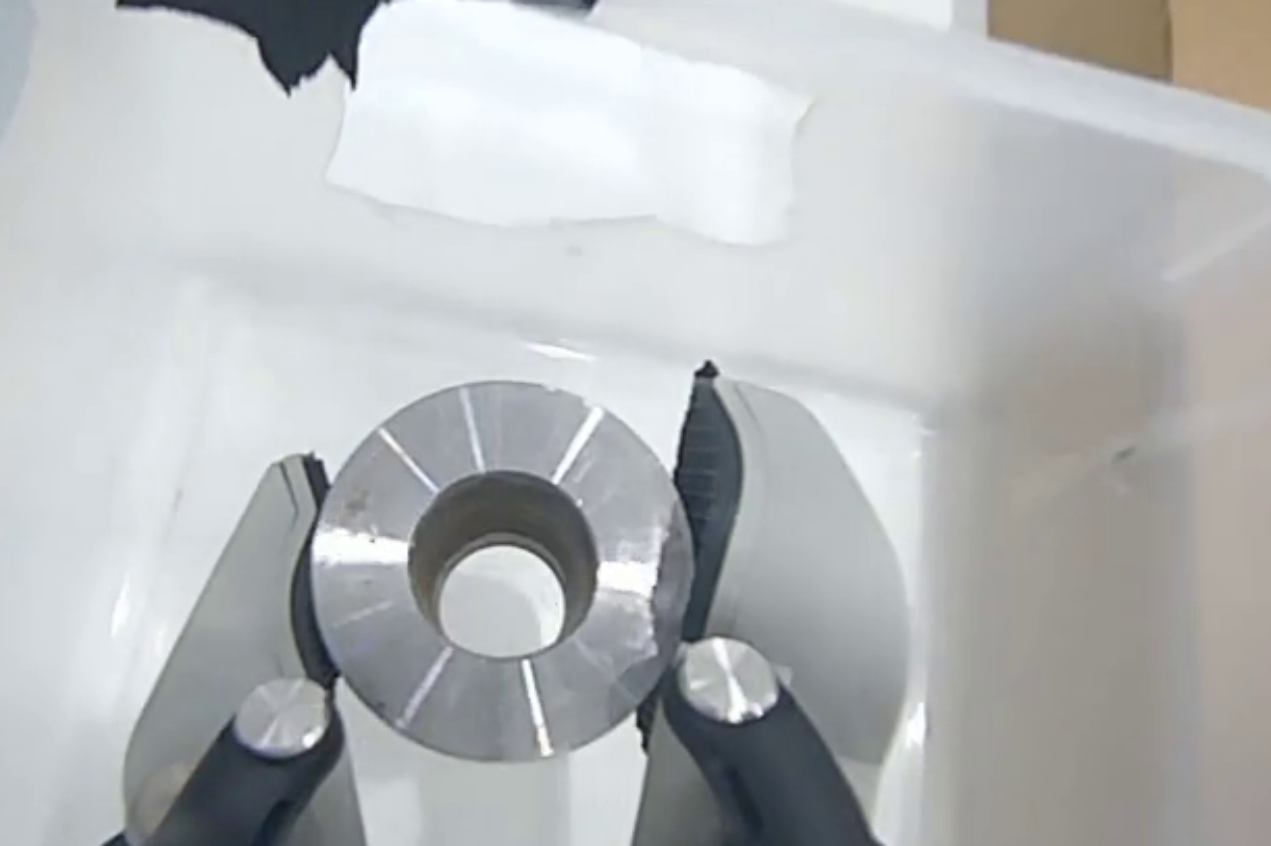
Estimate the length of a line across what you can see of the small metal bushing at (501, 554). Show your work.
Actual size ~ 4.2 cm
Opposite edges: (461, 755), (535, 386)
Size in pixels = sqrt((535 - 461)**2 + (755 - 386)**2) = 376 px
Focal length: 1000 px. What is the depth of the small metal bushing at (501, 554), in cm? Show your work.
Distance = focal length * actual size / size in pixels = 1000 * 4.2 / 376 = 11.2 cm
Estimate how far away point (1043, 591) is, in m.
0.185
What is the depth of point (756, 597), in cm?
9.9
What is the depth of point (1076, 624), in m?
0.174
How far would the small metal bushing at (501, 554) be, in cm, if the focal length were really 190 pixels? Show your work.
Distance = focal length * actual size / size in pixels = 190 * 4.2 / 376 = 2.1 cm
